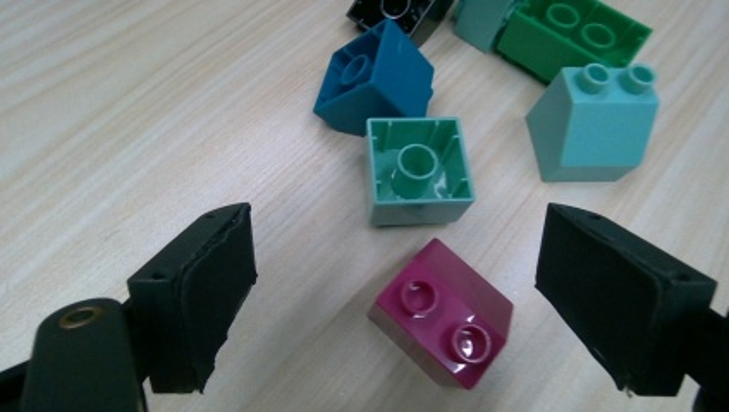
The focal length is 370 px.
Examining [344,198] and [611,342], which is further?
[344,198]

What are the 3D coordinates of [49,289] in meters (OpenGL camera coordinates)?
(-0.103, -0.027, -0.121)

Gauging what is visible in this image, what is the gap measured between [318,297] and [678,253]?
134mm

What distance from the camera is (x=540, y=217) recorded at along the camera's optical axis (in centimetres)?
14.1

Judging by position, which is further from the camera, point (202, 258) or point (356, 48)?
point (356, 48)

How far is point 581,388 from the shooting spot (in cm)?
11.8

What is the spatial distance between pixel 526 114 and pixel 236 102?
123 mm

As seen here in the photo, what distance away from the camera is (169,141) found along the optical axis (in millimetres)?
144

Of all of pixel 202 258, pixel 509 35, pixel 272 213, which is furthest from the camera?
pixel 509 35

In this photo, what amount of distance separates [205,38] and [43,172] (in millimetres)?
84

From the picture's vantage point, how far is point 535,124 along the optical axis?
151mm

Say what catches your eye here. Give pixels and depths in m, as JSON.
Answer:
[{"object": "upturned mint brick", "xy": [422, 172], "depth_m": 0.129}, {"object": "magenta brick", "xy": [442, 313], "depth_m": 0.091}]

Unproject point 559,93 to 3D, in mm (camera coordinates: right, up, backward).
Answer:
(71, 41, -134)

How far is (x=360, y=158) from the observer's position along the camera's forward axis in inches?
5.75

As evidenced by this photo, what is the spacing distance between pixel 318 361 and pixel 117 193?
95mm

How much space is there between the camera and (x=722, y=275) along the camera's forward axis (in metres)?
0.14

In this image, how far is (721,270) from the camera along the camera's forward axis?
0.447 feet

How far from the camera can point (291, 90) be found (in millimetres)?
157
